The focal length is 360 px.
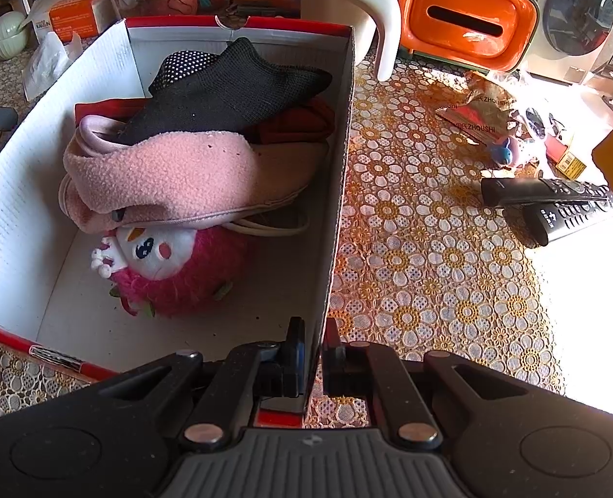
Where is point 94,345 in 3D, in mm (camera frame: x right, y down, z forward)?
(-145, 67, 212)

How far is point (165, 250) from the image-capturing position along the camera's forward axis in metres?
0.177

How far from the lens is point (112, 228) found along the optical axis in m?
0.177

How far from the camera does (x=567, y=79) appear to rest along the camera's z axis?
144.2cm

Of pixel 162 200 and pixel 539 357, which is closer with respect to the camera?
pixel 162 200

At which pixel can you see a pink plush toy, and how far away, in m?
(179, 270), 0.180 m

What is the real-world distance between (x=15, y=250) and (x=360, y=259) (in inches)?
9.77

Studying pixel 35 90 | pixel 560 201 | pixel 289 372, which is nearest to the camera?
pixel 289 372

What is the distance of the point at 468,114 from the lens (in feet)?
1.122

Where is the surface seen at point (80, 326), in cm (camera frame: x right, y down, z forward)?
(-15.9, 5.5, 21.7)

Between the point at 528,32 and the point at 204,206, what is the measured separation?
0.434 metres

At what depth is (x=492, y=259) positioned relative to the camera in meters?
0.271

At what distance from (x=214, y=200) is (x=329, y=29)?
169 mm

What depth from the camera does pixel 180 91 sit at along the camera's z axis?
18.5cm

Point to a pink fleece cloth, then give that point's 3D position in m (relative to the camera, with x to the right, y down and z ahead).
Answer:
(159, 178), at (-0.069, -0.033, 0.160)

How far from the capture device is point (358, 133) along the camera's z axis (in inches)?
13.03

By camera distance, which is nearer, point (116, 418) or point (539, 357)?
point (116, 418)

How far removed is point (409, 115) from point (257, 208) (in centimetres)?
23.1

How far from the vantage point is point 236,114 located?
201mm

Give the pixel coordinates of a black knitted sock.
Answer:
(232,95)
